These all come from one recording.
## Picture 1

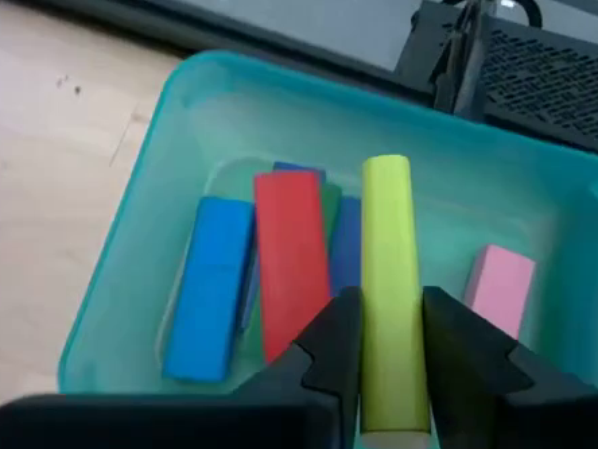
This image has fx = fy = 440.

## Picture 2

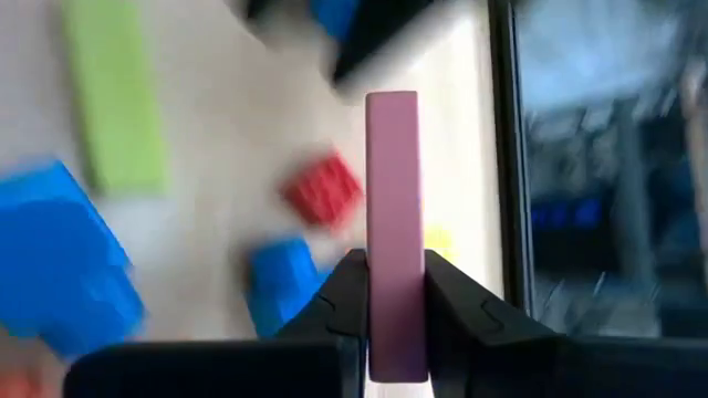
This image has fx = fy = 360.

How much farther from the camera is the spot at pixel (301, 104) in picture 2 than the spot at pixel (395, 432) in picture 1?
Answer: 112 millimeters
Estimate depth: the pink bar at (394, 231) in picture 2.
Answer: 90 millimeters
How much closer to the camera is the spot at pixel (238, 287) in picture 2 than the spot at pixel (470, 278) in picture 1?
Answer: 41 millimeters
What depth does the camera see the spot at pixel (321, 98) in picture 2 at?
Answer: 205 millimeters
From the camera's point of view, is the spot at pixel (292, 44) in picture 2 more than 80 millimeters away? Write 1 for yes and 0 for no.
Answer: 1
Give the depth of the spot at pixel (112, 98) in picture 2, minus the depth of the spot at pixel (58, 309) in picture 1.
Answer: -71 millimeters
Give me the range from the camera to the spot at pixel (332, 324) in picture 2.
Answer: 63 millimeters
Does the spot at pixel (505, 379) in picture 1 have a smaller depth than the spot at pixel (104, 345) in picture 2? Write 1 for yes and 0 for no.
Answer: 1
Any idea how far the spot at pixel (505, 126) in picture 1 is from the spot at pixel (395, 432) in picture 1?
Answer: 178 millimeters
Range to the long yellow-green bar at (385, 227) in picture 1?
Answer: 108 millimeters
